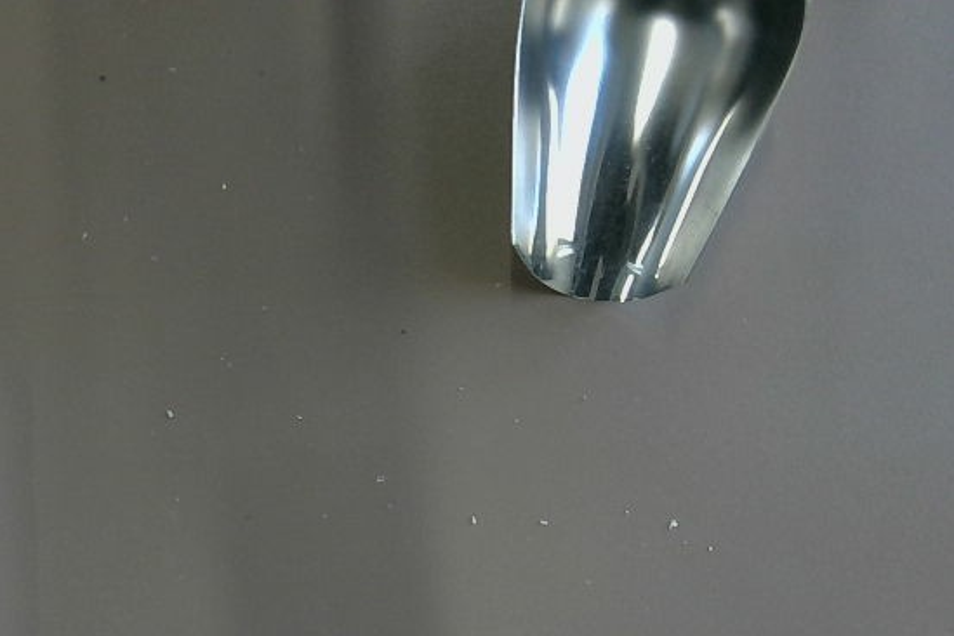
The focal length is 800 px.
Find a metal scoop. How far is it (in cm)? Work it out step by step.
Position in the image: (645, 94)
Opposite edges: (513, 150), (751, 150)
Size in the image = 751 − 513 = 238 px
Actual size ≈ 8.4 cm
Distance = focal length × actual size / size in the image = 800 × 8.4 / 238 = 28.2 cm
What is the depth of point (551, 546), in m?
0.33
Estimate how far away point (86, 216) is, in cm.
34.5
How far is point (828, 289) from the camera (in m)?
0.31
